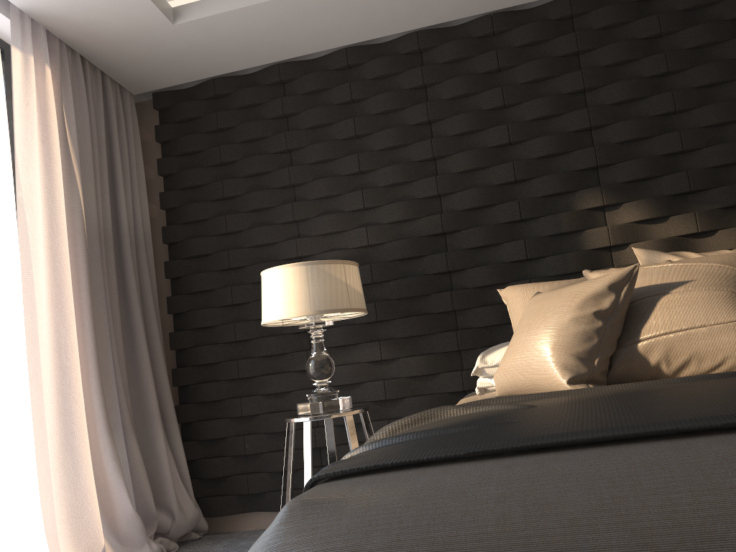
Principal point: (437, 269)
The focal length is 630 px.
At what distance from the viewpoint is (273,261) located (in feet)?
11.2

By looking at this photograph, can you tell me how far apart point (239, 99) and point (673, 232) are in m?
2.42

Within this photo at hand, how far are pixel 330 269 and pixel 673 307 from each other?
1369mm

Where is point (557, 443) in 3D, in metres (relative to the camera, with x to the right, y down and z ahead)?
(0.21, 0.31, 1.13)

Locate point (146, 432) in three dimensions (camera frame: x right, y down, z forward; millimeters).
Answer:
(-1445, 806, 3135)

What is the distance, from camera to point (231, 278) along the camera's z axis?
3478mm

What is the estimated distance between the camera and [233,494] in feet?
10.9

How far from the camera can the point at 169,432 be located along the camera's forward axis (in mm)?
3323

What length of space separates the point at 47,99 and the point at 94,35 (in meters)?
0.42

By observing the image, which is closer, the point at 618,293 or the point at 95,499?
the point at 618,293

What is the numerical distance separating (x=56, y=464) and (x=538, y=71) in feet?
9.24

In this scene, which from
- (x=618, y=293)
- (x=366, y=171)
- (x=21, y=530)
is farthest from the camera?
(x=366, y=171)

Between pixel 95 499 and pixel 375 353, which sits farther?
pixel 375 353

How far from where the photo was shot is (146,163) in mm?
3726

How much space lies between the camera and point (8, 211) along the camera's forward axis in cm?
260

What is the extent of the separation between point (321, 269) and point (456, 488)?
1.69 m

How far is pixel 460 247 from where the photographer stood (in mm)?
3207

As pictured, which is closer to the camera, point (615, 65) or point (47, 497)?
point (47, 497)

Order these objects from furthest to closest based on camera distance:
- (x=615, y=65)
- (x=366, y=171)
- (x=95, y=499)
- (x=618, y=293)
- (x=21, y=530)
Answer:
1. (x=366, y=171)
2. (x=615, y=65)
3. (x=95, y=499)
4. (x=21, y=530)
5. (x=618, y=293)

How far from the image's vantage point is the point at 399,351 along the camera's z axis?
10.5 ft

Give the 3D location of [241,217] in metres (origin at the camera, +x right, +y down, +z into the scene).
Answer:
(-1.08, -0.29, 3.47)

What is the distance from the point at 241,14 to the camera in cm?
301

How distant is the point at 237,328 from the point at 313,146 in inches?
41.9
